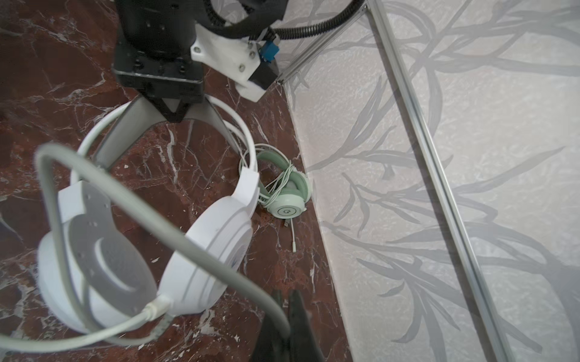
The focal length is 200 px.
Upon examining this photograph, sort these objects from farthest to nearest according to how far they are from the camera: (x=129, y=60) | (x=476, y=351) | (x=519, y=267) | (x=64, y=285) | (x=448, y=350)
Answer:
(x=448, y=350), (x=476, y=351), (x=519, y=267), (x=129, y=60), (x=64, y=285)

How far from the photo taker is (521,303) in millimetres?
454

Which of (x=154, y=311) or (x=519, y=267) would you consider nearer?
(x=154, y=311)

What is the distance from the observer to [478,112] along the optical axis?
0.496m

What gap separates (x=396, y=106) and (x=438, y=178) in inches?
9.05

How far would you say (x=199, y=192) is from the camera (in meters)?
0.455

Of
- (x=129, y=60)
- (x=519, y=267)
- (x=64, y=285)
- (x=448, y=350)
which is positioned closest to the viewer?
(x=64, y=285)

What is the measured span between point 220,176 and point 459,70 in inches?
25.74

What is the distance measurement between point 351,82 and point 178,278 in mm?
749

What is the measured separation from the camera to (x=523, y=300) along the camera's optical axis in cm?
45.3

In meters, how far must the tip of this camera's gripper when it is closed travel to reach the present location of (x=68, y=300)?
0.132

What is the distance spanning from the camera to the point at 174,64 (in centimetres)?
17.5

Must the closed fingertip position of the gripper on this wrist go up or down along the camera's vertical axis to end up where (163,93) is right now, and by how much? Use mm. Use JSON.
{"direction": "up", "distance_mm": 123}

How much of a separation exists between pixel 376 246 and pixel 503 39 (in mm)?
570

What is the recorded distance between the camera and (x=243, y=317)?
444mm

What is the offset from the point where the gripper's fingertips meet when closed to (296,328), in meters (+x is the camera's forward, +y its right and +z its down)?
(-0.027, 0.006, -0.005)

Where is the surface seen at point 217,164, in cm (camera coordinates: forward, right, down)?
(51.0, -16.2, -4.2)

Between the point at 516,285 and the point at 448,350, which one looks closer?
the point at 516,285

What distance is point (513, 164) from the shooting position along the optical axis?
0.460 metres

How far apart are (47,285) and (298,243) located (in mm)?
564

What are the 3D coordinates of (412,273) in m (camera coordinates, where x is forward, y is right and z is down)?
(0.592, 0.378, 0.247)

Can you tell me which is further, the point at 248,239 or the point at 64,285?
the point at 248,239

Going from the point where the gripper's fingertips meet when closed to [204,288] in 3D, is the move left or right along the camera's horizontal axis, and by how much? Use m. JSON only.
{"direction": "left", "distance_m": 0.053}

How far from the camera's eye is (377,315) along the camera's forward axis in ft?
2.150

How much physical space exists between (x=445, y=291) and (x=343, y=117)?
0.563 meters

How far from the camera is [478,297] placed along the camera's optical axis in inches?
18.52

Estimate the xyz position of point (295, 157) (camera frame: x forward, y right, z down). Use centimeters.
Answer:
(76.4, 4.8, -8.8)
